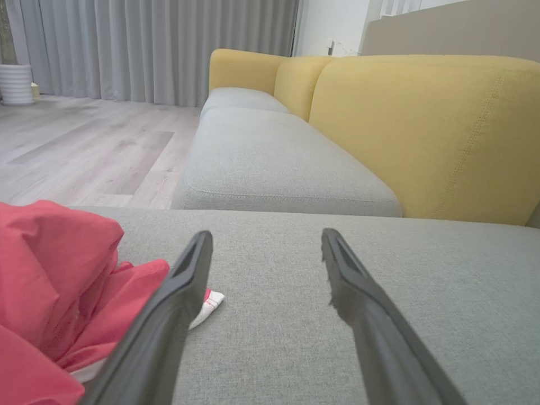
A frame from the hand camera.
depth from camera for point (457, 200)
Use a full sentence.
=> Relative to the camera, point (457, 200) sits at a depth of 63.2 centimeters.
Point (486, 87) — depth? Use a full sentence.
=> The depth at point (486, 87) is 56.4 centimeters.
From this vantage point, how far off is point (229, 62)? Use a full sentence.
=> The camera's distance to point (229, 62) comes out to 259.6 centimeters.
how far away is point (70, 141) from the camera in this shot
Use a full sentence.
=> Point (70, 141) appears at a camera distance of 177.4 centimeters.
